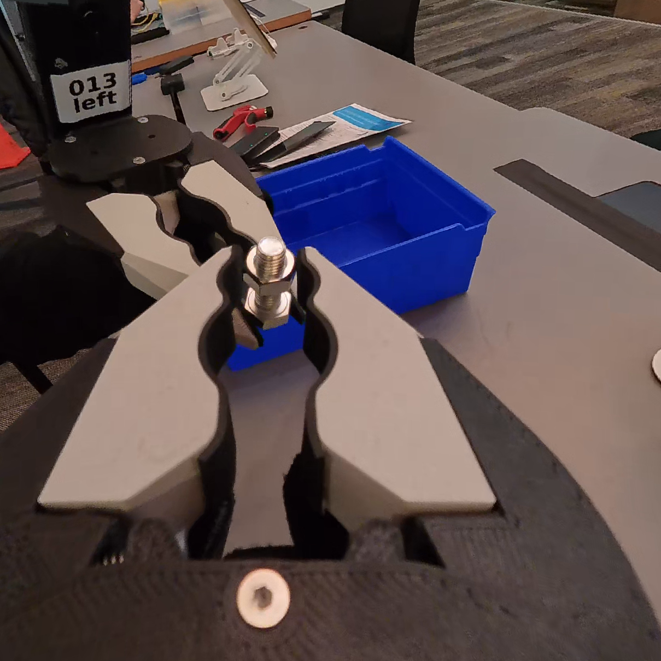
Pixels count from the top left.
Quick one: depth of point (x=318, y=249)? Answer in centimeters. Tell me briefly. Seen from the camera, point (x=318, y=249) lies at a depth of 57.9 centimeters.
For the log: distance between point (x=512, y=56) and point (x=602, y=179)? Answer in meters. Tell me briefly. In the real scene, point (x=512, y=56) and point (x=602, y=179) are separated by 2.829 meters, point to point.
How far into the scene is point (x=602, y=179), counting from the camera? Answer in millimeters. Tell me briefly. The range from the camera to point (x=602, y=179) is 610 millimeters.
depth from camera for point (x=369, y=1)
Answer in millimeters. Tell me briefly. Along the camera's viewing axis, point (x=369, y=1) is 1480 millimeters out.
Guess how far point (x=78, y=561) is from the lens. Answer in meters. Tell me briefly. In this image, the depth of point (x=78, y=561) is roughly 0.054 meters.
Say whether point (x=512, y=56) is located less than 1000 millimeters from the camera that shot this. No
